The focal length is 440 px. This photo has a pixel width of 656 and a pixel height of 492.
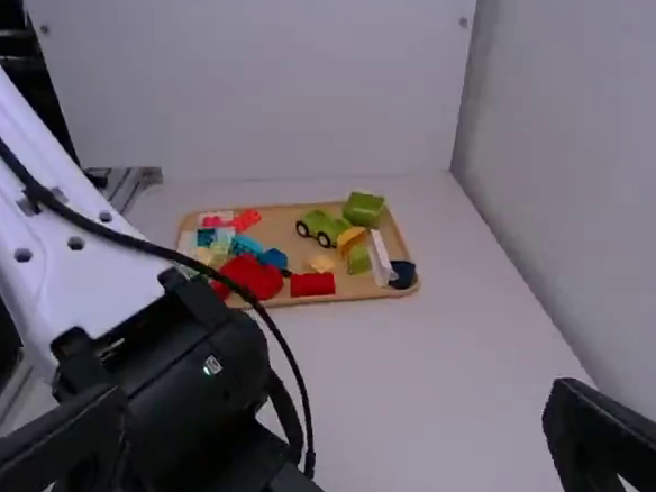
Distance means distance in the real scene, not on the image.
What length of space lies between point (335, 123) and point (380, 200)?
0.222 m

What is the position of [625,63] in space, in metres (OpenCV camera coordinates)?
(0.339, -0.208, 0.491)

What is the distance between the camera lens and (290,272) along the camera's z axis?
0.680m

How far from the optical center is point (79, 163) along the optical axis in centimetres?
91.0

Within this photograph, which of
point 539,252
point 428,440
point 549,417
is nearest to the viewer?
point 549,417

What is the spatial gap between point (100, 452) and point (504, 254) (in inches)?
29.18

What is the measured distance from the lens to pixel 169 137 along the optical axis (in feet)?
2.911

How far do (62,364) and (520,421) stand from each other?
0.474 meters

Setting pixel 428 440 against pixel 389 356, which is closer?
pixel 428 440

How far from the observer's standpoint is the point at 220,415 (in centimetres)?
19.0

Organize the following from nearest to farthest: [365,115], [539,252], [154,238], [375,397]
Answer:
[375,397] → [539,252] → [154,238] → [365,115]

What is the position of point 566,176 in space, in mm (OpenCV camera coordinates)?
(333, -96, 605)

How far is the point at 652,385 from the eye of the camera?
0.472 meters

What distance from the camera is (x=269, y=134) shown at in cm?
90.3

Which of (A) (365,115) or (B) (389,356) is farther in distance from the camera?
(A) (365,115)

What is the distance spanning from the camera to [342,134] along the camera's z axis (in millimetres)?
917

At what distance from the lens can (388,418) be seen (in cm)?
48.9

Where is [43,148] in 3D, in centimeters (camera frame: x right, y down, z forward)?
(-12.6, -4.3, 19.6)

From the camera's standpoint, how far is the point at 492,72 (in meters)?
0.810

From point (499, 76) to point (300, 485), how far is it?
31.04 inches

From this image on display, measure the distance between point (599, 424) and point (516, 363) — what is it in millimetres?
529

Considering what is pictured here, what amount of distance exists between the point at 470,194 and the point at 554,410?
89.5 centimetres

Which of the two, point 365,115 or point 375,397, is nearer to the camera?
point 375,397
